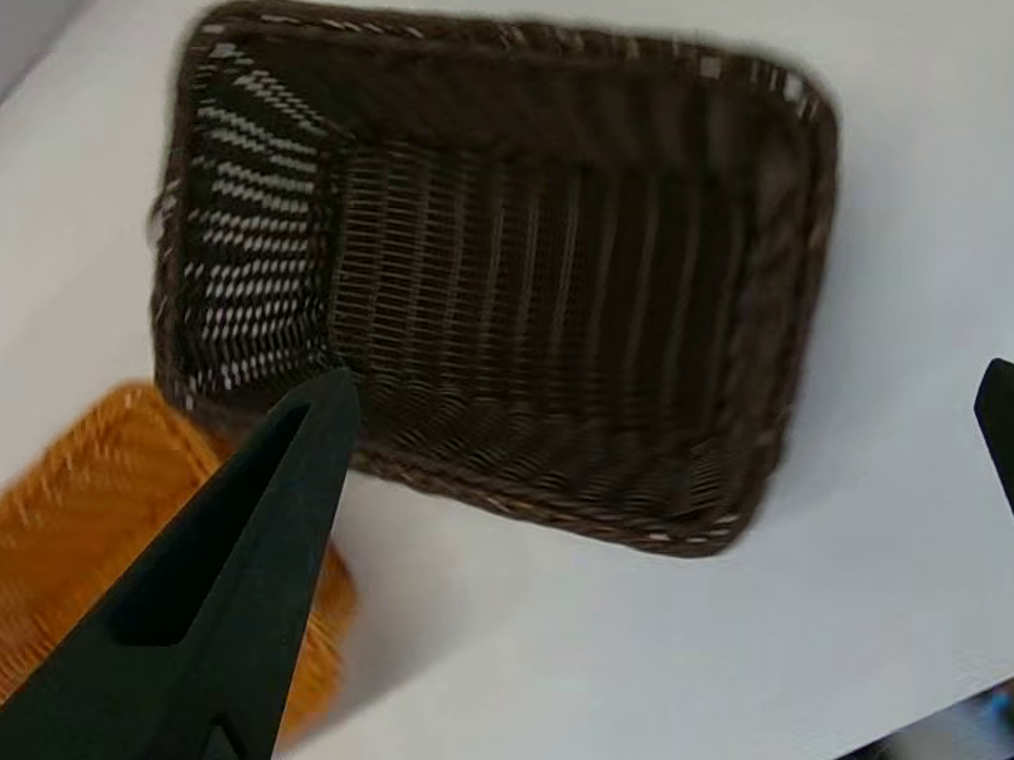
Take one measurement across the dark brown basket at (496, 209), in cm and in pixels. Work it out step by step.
Physical span ≈ 20.7 cm
Edge pixels: (436, 492), (530, 22)
Span in pixels = √((530 − 436)² + (492 − 22)²) = 479 px
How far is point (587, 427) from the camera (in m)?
0.438
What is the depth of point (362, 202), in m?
0.477
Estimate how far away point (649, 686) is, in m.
0.479
